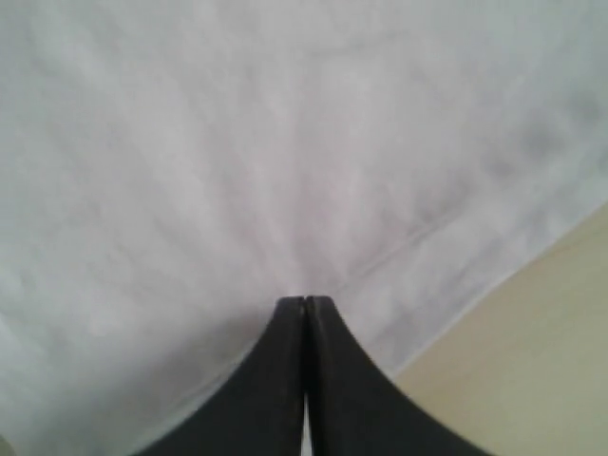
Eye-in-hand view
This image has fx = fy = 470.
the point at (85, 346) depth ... 0.139m
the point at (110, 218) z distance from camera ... 0.129m
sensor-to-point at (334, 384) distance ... 0.077m
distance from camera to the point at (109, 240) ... 0.131m
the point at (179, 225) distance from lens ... 0.130m
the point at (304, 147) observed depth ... 0.123m
